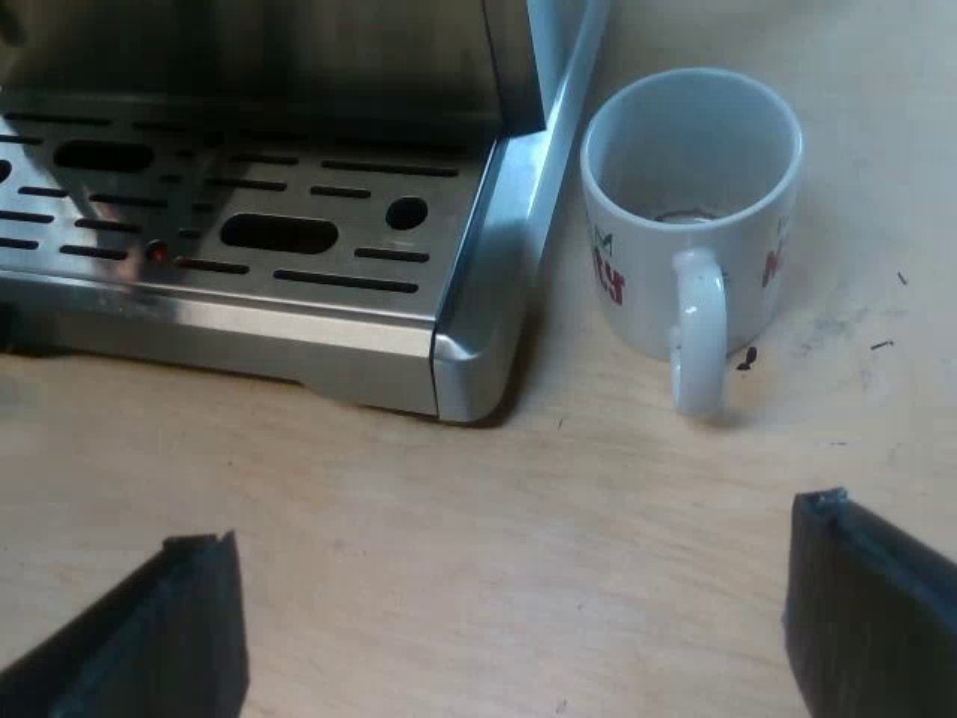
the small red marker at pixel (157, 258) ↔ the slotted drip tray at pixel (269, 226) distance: 5.2 cm
